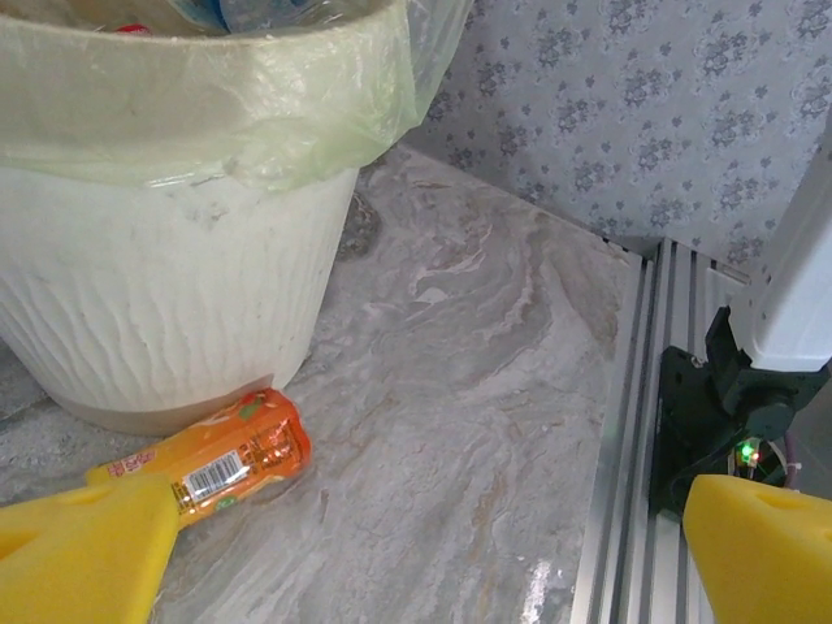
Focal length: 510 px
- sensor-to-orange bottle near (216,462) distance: 312 millimeters.
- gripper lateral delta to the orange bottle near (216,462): 130 millimeters left.
